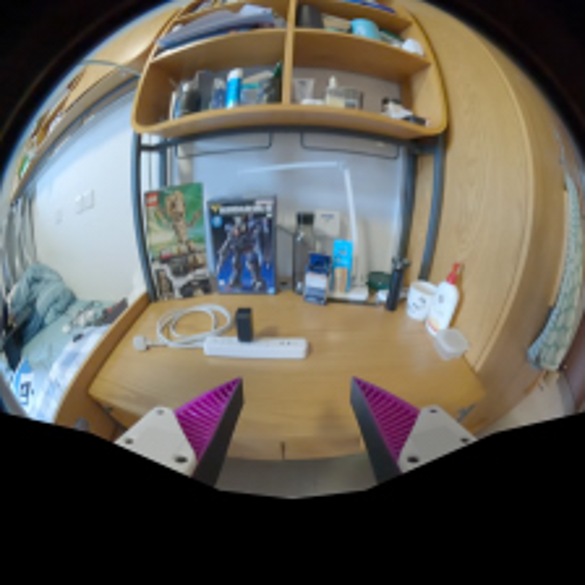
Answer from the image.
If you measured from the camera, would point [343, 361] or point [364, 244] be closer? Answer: point [343, 361]
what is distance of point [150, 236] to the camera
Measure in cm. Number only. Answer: 59.1
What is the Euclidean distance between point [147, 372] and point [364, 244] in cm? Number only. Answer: 80.1
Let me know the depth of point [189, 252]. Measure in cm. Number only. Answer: 65.0
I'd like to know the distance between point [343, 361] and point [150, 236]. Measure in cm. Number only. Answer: 64.9
